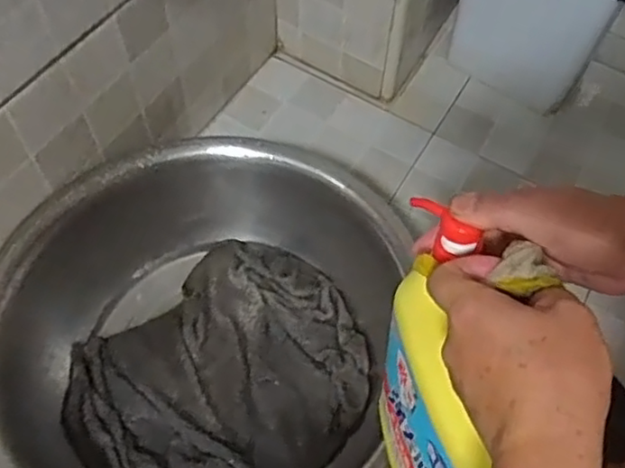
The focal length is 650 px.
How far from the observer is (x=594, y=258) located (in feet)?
1.294

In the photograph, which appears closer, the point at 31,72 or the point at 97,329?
the point at 31,72

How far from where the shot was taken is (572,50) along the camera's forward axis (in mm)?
1113

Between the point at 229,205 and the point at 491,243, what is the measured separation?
0.457 metres

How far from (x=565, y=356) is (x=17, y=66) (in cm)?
53.8

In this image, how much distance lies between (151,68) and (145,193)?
14.9 centimetres

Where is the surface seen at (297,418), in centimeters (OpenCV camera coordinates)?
(-1.5, 20.8, 75.0)

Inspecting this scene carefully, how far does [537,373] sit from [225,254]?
0.596 meters

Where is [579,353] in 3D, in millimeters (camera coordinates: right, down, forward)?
(130, 58, 309)

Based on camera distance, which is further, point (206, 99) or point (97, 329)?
point (206, 99)

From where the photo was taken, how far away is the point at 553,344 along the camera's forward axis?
1.016ft

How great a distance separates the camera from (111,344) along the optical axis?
0.800m

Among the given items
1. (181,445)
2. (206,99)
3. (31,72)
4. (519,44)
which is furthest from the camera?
(519,44)

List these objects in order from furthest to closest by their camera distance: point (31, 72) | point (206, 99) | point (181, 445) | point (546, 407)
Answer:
point (206, 99) → point (181, 445) → point (31, 72) → point (546, 407)

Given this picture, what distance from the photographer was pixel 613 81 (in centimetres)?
110.7

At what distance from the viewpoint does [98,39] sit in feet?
2.238

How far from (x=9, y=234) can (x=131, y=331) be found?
7.31 inches

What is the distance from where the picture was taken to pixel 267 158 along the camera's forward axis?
0.776 m

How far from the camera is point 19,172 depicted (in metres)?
0.691

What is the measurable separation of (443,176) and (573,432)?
2.447ft

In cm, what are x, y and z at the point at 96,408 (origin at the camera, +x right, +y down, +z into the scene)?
(-23.5, 19.2, 75.0)

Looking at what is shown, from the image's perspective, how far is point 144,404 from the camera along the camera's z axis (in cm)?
76.4

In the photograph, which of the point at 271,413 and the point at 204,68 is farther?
the point at 204,68
